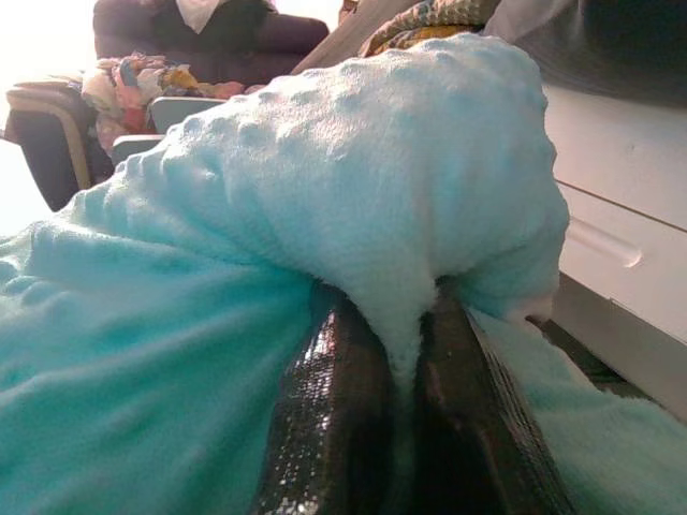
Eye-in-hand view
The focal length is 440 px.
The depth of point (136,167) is 12.9 cm.
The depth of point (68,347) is 9.0 cm.
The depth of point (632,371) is 48.2 cm.
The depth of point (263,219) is 8.9 cm.
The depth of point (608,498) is 6.6 cm.
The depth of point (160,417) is 7.9 cm.
